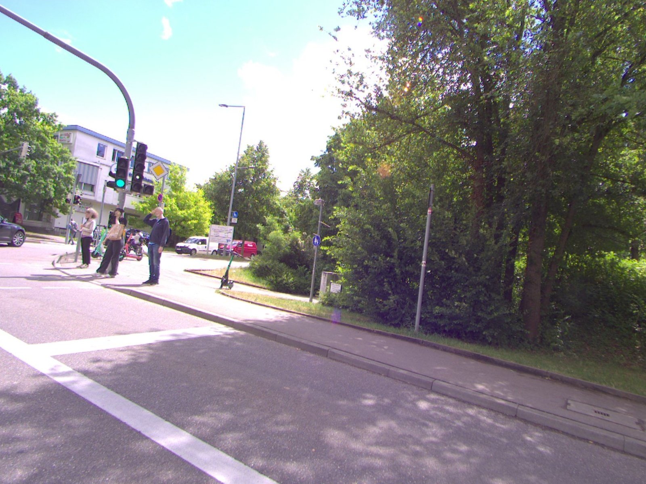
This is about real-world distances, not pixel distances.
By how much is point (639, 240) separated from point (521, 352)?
15.8ft

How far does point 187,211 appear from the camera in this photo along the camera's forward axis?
4646cm

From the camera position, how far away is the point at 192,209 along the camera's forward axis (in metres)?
45.5

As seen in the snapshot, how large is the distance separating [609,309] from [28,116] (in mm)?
39795

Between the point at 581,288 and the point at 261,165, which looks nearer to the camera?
the point at 581,288

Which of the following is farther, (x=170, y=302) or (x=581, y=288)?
(x=581, y=288)

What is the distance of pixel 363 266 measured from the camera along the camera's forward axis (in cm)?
944

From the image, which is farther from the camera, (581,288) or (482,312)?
(581,288)

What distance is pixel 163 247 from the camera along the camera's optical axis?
10296mm

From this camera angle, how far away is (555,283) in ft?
30.9

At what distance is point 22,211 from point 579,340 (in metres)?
50.7

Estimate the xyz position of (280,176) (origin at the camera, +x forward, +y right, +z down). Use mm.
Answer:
(30000, -3102, -4655)

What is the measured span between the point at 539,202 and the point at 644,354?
425cm

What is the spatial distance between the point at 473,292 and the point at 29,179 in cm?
3550

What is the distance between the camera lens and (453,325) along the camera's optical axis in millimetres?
8397

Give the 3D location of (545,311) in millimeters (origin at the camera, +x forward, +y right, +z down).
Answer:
(9386, 5416, 1620)

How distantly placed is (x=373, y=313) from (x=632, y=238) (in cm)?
693

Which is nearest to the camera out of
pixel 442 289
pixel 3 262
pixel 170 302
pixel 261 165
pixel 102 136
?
pixel 170 302

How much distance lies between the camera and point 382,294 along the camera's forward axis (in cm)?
910

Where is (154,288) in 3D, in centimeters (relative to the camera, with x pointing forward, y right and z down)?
(983, -404, 110)

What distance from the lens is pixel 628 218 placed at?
1028 centimetres

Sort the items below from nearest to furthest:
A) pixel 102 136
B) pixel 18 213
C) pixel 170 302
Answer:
pixel 170 302 < pixel 102 136 < pixel 18 213

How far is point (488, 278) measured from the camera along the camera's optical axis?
7845 millimetres
